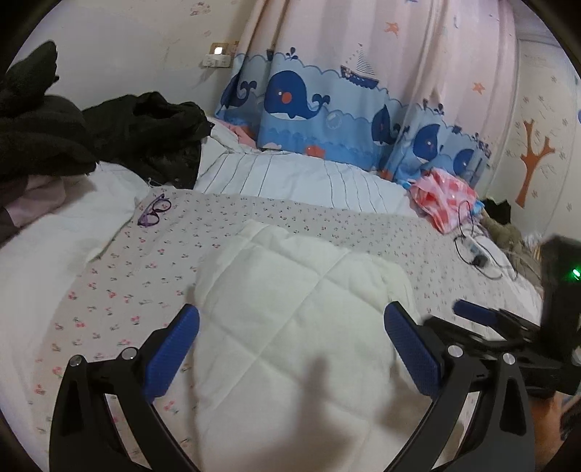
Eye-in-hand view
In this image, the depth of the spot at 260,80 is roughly 82.4 cm.
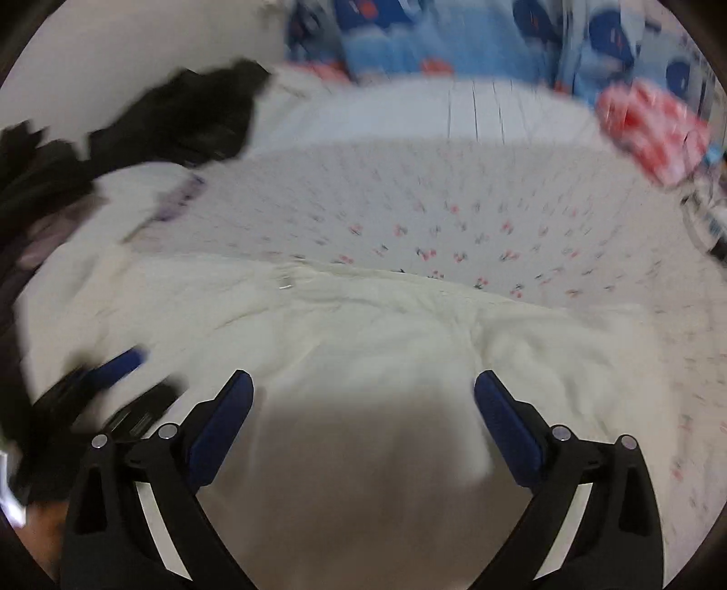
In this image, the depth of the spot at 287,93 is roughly 62.7 cm.
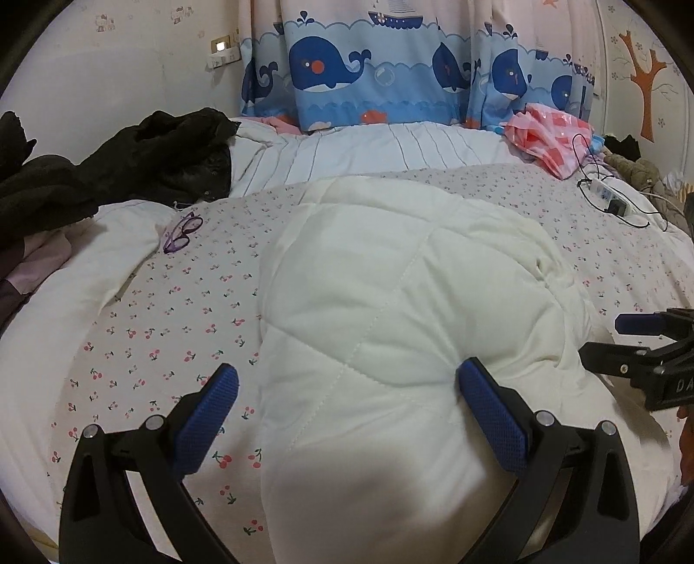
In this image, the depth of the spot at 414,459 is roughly 8.6 cm.
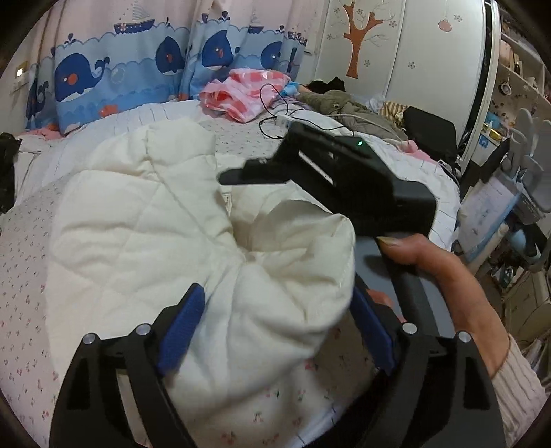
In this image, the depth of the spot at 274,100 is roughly 83.4 cm.
